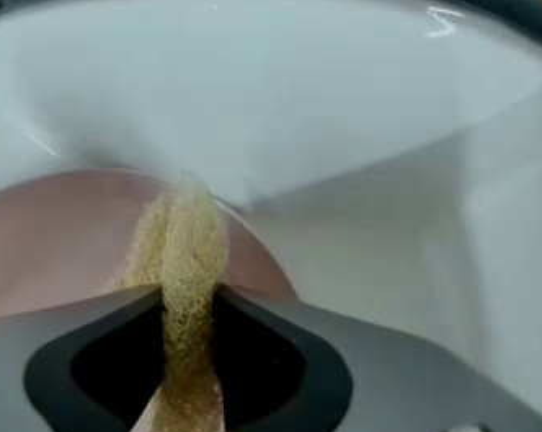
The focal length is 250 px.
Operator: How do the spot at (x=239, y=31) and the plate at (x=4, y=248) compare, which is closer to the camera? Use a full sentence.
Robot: Depth-wise, of the spot at (x=239, y=31) and the plate at (x=4, y=248), the nearer is the spot at (x=239, y=31).
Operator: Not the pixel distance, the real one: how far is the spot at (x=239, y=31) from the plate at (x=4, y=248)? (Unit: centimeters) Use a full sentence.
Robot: The Euclidean distance from the spot at (x=239, y=31) to the plate at (x=4, y=248) measures 19.9 cm.
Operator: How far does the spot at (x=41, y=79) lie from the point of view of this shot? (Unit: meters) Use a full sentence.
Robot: In this image, the depth of the spot at (x=41, y=79) is roughly 0.097 m.
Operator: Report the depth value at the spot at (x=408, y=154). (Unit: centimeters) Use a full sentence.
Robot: The estimated depth of the spot at (x=408, y=154) from the camera is 10.6 cm.
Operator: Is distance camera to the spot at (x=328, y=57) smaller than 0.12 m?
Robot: yes
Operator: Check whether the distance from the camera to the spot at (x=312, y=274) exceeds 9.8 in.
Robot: no
